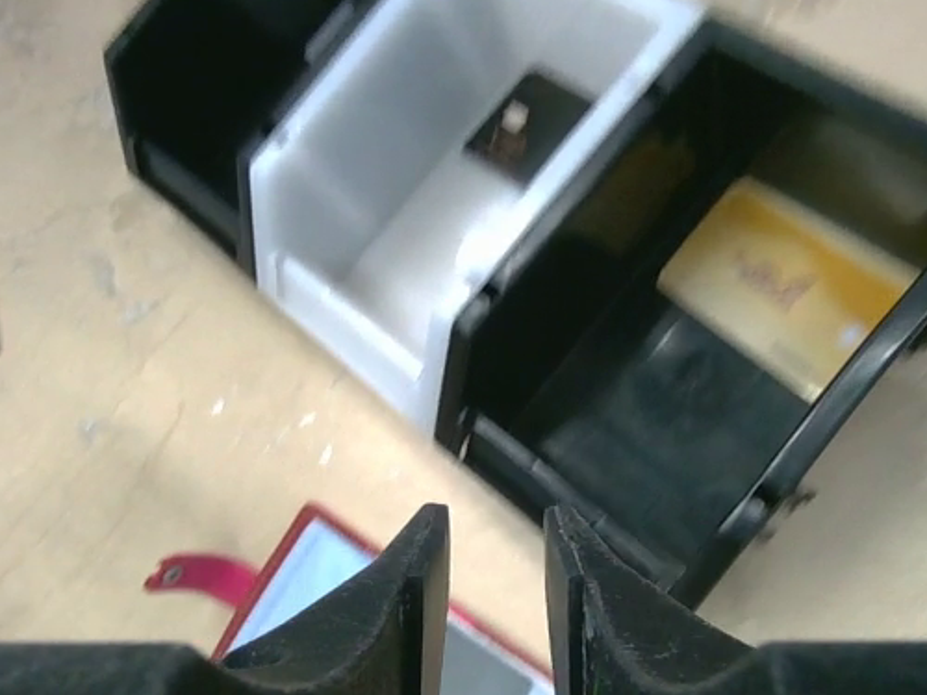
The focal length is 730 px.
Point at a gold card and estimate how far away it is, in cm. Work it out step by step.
Location: (788, 284)
Endpoints: (735, 345), (829, 220)
Apparent size = sqrt((829 - 735)**2 + (345 - 220)**2) = 156 px
Actual size ~ 6.3 cm
Distance from the camera = focal length * actual size / apparent size = 730 * 6.3 / 156 = 29.5 cm
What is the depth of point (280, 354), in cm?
36.7
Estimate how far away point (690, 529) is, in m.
0.29
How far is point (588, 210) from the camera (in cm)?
25.5
